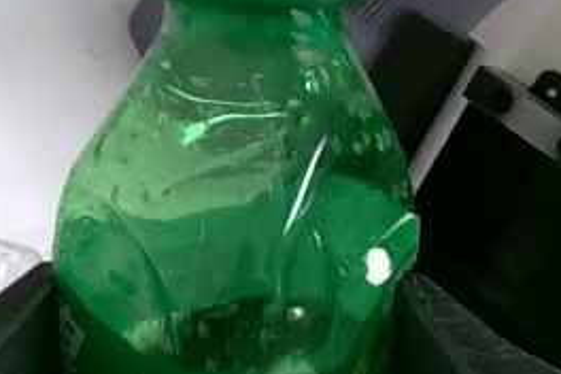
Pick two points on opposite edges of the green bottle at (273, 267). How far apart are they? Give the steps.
Actual size ≈ 5.3 cm
Opposite edges: (56, 267), (409, 267)
Apparent size = 409 − 56 = 353 px
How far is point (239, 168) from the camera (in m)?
0.11
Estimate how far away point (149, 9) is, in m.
0.77
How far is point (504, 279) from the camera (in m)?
0.19
